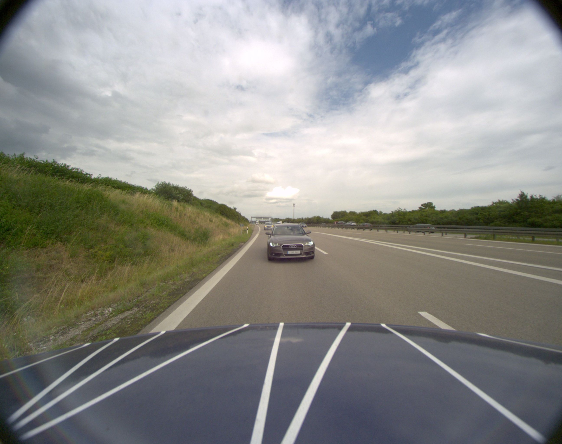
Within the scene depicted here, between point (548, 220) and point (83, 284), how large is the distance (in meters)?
43.3

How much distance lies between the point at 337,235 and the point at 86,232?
66.6 ft

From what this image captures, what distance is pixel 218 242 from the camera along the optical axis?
692 inches

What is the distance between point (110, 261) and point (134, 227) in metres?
4.52

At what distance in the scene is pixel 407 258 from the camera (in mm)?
8413

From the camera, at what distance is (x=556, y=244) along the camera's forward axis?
40.1 feet

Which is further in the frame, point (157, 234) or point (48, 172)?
point (48, 172)

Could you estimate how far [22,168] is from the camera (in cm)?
1521

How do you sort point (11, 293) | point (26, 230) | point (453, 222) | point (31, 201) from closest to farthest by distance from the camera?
point (11, 293)
point (26, 230)
point (31, 201)
point (453, 222)

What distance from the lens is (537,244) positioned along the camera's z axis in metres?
12.1

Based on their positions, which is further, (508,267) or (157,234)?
(157,234)

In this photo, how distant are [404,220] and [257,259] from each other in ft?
168

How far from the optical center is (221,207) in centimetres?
5367

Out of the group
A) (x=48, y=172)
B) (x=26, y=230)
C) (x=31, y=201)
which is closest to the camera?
(x=26, y=230)

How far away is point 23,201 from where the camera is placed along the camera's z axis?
24.8 ft

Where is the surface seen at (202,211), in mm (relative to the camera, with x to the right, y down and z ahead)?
(-13508, -2124, 33408)

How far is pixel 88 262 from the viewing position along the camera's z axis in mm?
7013

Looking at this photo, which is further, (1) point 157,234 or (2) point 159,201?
(2) point 159,201

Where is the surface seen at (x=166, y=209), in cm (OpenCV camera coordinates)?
(-1112, -143, 1896)

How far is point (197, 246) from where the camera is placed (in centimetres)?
1483

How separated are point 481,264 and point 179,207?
2615 cm

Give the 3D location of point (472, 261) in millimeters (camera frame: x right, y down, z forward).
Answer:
(7199, 1402, 7456)

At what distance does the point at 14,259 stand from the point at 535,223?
148 feet
